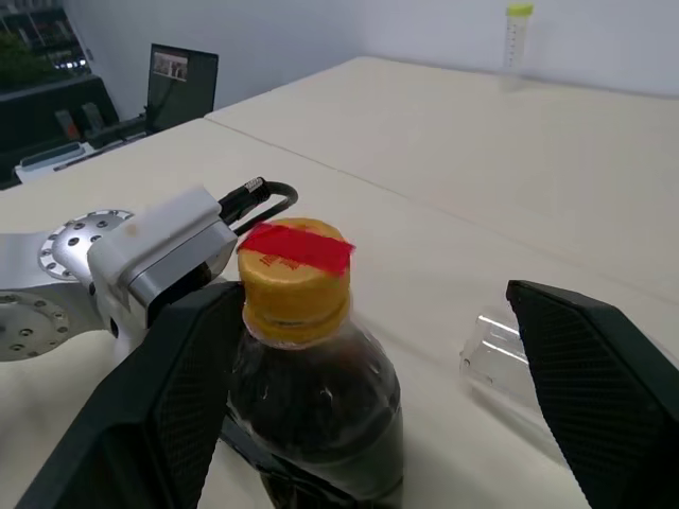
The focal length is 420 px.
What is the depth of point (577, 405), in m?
0.075
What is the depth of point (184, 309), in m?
0.077
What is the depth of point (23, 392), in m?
0.280
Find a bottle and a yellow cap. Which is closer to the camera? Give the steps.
Bottle: at (313, 398), depth ≈ 11.1 cm
Yellow cap: at (294, 278), depth ≈ 9.1 cm
Compare the depths: 9.1 < 11.1
Closer: yellow cap
